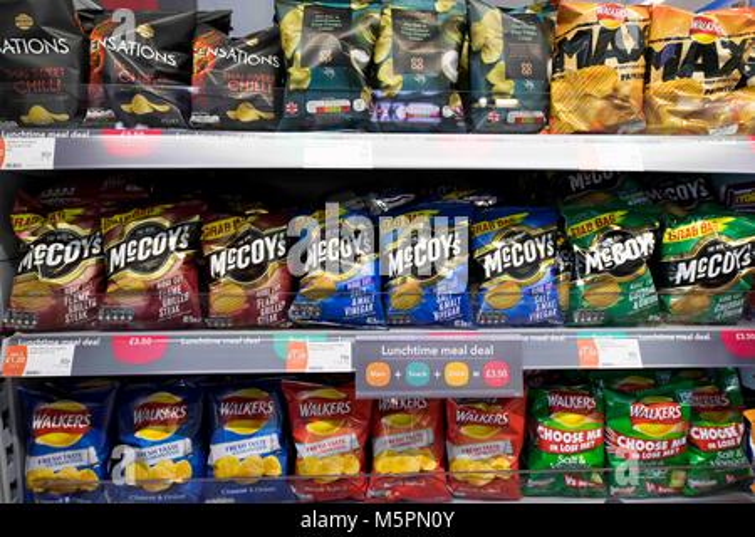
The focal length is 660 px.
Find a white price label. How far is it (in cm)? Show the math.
Location: (338, 153)
Edge pixels: (304, 153), (371, 153)
Span in pixels = 371 - 304 = 67 px
True span ≈ 9.3 cm
Distance from the camera = focal length · true span / span in pixels = 660 · 9.3 / 67 = 91.6 cm
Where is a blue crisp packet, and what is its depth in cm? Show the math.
Location: (428, 264)
Edge pixels: (426, 324), (428, 203)
Span in pixels = √((428 - 426)² + (324 - 203)²) = 121 px
True span ≈ 18.7 cm
Distance from the camera = focal length · true span / span in pixels = 660 · 18.7 / 121 = 102.0 cm
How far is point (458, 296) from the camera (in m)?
1.000
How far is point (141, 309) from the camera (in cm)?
96.8
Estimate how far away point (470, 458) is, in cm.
106.6
